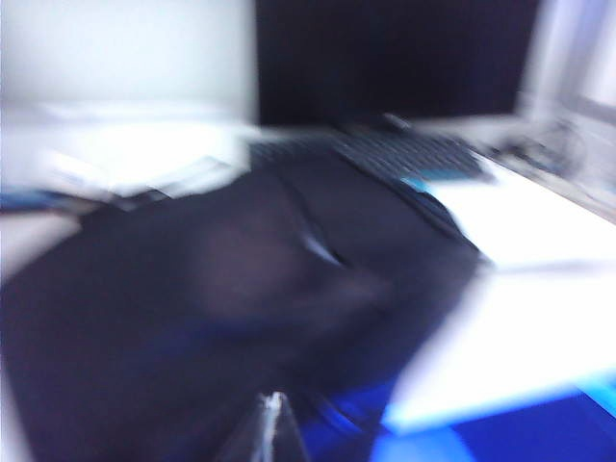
Looking at point <310, 133> and point <453, 338>, the camera sits closer to point <453, 338>.
A string stretched from point <310, 133> to point <275, 332> would measure 51 centimetres.
Between point <422, 31> and point <177, 238>, the object deeper in the scene is point <422, 31>.
From where the picture was taken, point <40, 320> is about 35 centimetres away.
The distance between the lens and point <249, 347> is 35 centimetres.
The actual distance between point <249, 347> and point <453, 338> is close to 26 centimetres.
Point <275, 332> sits 36 centimetres from the camera.
